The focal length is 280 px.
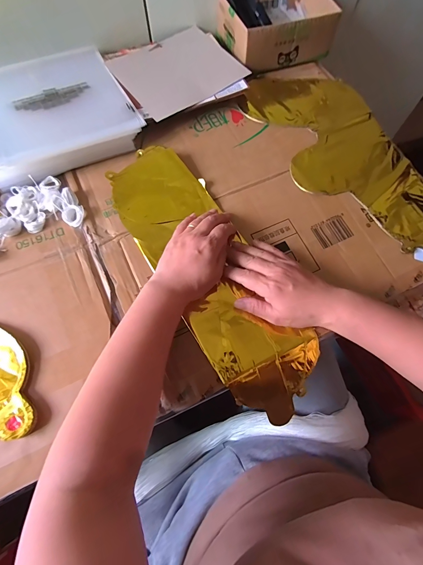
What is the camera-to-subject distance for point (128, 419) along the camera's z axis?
25.1 centimetres

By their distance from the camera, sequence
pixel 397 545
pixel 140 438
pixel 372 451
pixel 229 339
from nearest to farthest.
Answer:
pixel 397 545
pixel 140 438
pixel 229 339
pixel 372 451

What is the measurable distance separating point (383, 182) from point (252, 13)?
0.386 meters

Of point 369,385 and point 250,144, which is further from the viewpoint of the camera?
point 369,385

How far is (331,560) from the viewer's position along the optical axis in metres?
0.194

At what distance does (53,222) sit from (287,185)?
0.353 metres

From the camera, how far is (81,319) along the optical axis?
36.1cm

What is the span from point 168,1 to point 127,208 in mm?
494

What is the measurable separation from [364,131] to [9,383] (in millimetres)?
630

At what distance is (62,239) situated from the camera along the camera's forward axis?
40.6 cm

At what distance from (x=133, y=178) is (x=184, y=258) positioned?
0.572ft

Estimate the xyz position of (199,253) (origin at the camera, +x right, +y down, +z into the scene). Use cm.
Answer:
(-1.4, -3.4, 34.1)

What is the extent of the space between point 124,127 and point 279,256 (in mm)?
308

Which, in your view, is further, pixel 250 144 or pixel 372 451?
pixel 372 451

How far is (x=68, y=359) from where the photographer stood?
0.341 metres

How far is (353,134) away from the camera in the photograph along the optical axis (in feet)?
1.541

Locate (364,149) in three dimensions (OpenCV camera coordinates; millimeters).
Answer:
(252, -218, 460)

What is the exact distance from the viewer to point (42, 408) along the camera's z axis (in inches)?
12.69

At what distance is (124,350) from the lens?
0.909ft

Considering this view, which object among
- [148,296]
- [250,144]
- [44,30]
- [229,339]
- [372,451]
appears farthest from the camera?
[372,451]

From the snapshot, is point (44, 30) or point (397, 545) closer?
point (397, 545)

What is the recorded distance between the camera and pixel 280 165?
0.451 m

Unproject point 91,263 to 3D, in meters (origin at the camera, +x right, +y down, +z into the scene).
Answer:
(-0.162, -0.025, 0.392)
